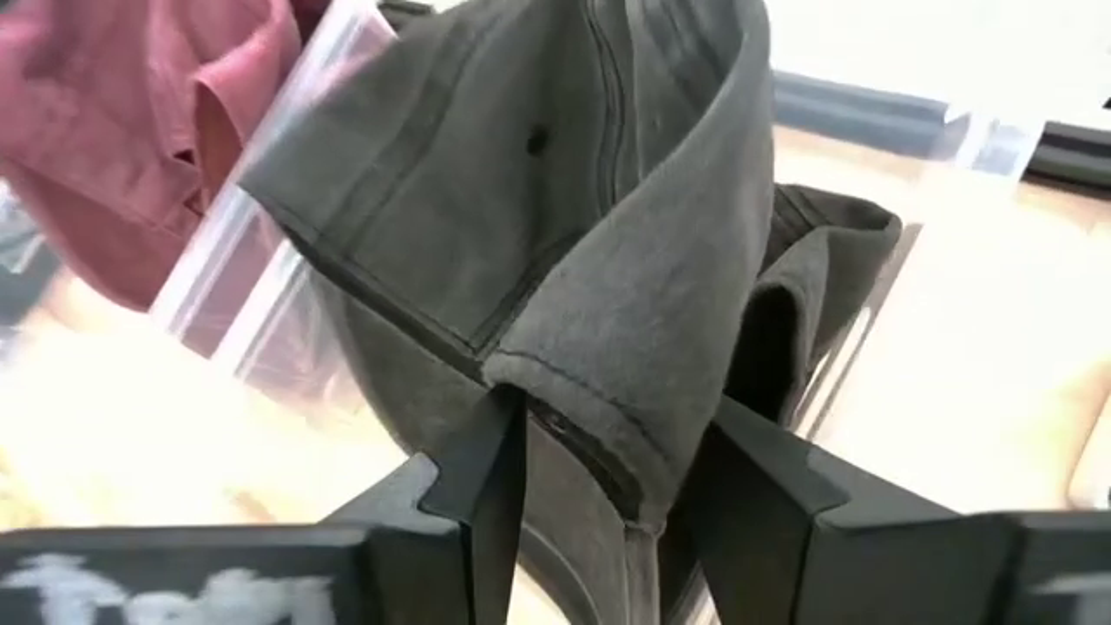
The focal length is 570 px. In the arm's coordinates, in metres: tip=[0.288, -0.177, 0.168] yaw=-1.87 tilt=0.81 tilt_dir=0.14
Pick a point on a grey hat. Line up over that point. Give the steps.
Grey hat: at (591, 408)
Going straight down, the gripper lands at: (608, 406)
Error right in the image ≈ 0.005 m (measured parallel to the ground, though from here the point appears left of the landing spot)
Error up in the image ≈ -0.006 m
Image right, in the arm's axes = (cos(yaw), sin(yaw)) = (cos(-1.87), sin(-1.87)) = (-0.295, -0.956)
Image up, in the arm's axes = (-sin(yaw), cos(yaw)) = (0.956, -0.295)
Move = error right × image right + error up × image up = 0.005 × (-0.295, -0.956) + (-0.006) × (0.956, -0.295) = (-0.007, -0.003) m
Goal = tip + move = (0.288, -0.177) + (-0.007, -0.003) = (0.281, -0.180) m
Distance to move = √((-0.007)² + (-0.003)²) = 0.008 m
Lined up before the move (within 0.02 m)? 0.008 < 0.02, so yes
